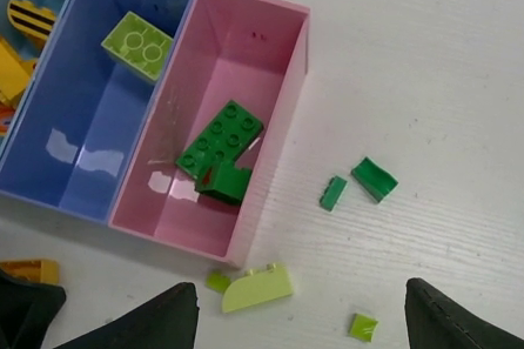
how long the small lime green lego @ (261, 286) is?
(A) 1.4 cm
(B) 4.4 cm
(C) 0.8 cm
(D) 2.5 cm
(B)
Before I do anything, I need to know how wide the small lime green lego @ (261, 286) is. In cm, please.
2.2 cm
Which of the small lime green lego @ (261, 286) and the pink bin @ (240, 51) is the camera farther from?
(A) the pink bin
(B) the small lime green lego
(A)
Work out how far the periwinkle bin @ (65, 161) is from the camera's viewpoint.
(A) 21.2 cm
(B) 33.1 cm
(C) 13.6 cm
(B)
